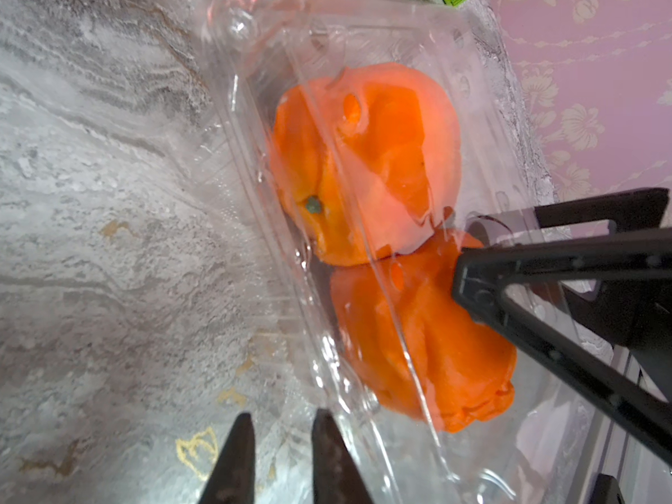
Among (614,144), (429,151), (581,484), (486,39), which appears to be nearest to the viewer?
(429,151)

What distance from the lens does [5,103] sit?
98 millimetres

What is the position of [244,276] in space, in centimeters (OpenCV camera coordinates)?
(-3.7, 0.9, 15.0)

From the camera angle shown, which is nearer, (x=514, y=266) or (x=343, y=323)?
(x=514, y=266)

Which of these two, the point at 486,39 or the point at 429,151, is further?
the point at 486,39

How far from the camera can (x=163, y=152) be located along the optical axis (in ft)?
0.435

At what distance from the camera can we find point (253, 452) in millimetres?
87

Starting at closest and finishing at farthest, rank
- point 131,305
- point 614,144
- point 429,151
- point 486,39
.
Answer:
point 131,305 < point 429,151 < point 486,39 < point 614,144

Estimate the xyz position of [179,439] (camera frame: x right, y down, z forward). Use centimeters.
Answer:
(-5.2, 5.7, 12.4)

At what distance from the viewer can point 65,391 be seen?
0.337 ft

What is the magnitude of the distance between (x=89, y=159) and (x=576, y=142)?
0.540m

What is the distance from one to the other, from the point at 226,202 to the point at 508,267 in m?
0.102

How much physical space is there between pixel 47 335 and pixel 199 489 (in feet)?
0.221

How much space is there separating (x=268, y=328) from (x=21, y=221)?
9.2 centimetres

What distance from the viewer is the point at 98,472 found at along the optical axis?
0.106 metres

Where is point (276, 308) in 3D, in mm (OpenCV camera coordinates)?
(-25, 22, 159)

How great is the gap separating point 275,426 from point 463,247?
95 mm

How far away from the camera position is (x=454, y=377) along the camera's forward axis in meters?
0.140

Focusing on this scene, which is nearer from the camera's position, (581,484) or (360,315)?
(360,315)

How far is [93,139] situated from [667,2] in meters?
0.549

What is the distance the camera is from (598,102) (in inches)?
18.48

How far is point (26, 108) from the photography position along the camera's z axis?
10.2 centimetres

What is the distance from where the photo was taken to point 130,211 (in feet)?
0.398
